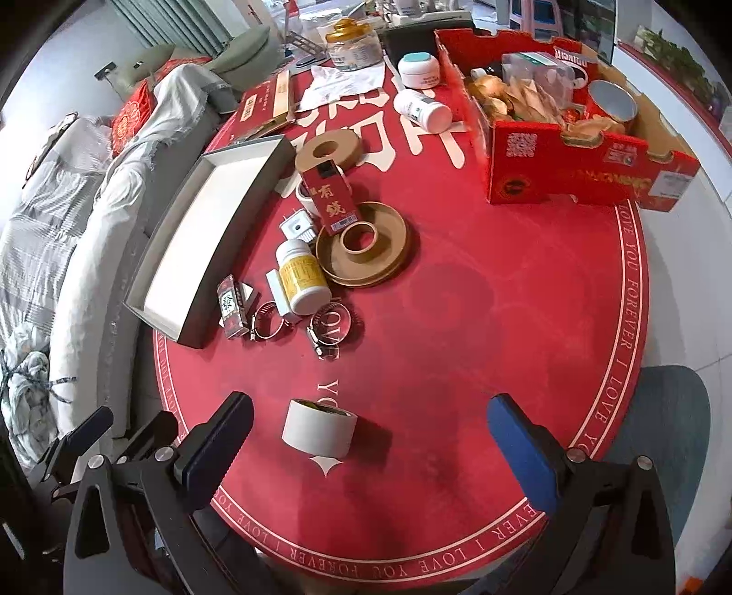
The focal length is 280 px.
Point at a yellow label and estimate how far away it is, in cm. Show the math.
Position in the image: (301, 273)
Edge pixels: (282, 283), (320, 268)
Span in the image = √((320 − 282)² + (283 − 268)²) = 41 px
Physical span ≈ 3.3 cm
Depth = focal length × physical span / span in the image = 280 × 3.3 / 41 = 22.5 cm
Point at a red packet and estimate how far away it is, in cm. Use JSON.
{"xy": [329, 191], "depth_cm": 23.6}
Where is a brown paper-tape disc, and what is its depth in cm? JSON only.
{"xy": [339, 145], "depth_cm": 29.0}
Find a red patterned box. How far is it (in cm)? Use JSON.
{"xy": [527, 162], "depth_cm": 17.0}
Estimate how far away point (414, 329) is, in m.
0.214
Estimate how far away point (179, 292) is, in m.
0.313
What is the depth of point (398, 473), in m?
0.183
